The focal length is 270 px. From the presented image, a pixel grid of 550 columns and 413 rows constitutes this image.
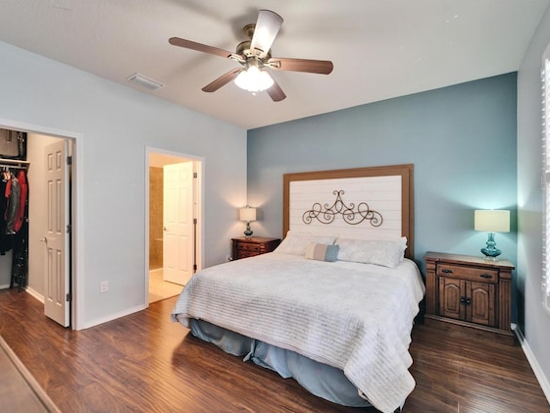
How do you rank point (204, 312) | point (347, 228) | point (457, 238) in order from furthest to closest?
point (347, 228)
point (457, 238)
point (204, 312)

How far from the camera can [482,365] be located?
2142 millimetres

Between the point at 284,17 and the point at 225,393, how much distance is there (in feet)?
9.18

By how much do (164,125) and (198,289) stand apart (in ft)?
7.67

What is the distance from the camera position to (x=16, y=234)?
436cm

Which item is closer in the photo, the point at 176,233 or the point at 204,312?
the point at 204,312

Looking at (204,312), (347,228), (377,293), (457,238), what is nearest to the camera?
(377,293)

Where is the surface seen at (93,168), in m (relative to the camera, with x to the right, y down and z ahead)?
(-2.00, -0.42, 3.08)

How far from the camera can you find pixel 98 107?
10.2 ft

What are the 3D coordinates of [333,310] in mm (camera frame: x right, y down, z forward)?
(412, 723, 1850)

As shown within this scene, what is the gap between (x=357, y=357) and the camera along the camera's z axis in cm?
160

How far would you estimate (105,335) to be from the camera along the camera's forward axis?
2813 millimetres

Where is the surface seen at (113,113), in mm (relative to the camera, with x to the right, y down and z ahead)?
(-1881, -1089, 3233)

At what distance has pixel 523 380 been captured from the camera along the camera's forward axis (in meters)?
1.94

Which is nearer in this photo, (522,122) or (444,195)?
(522,122)

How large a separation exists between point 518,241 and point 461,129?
140cm

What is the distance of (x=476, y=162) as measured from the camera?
3026mm

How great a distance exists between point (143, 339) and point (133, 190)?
68.5 inches

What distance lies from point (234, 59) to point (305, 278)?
1969 millimetres

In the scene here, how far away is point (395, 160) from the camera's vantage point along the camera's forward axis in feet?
11.7

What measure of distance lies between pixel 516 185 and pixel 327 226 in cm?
229

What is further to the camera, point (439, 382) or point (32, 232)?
point (32, 232)

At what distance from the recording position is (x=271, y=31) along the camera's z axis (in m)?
1.80
